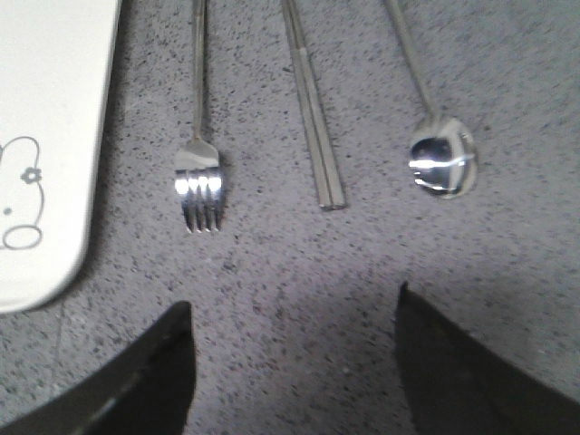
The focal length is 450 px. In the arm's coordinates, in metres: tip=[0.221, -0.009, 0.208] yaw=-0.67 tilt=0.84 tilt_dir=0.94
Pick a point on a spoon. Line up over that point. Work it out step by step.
Spoon: pixel (444, 154)
Where the gripper would land: (309, 378)
Error right in the image ≈ 0.081 m
Error up in the image ≈ 0.117 m
Image right, in the arm's axes = (cos(yaw), sin(yaw)) = (cos(-0.67), sin(-0.67)) = (0.784, -0.621)
Image up, in the arm's axes = (-sin(yaw), cos(yaw)) = (0.621, 0.784)
Move = error right × image right + error up × image up = 0.081 × (0.784, -0.621) + 0.117 × (0.621, 0.784) = (0.136, 0.041) m
Goal = tip + move = (0.221, -0.009) + (0.136, 0.041) = (0.357, 0.032) m
Length of the move = √(0.136² + 0.041²) = 0.142 m
Lined up to begin with (within 0.02 m)? 0.142 ≥ 0.02, so no
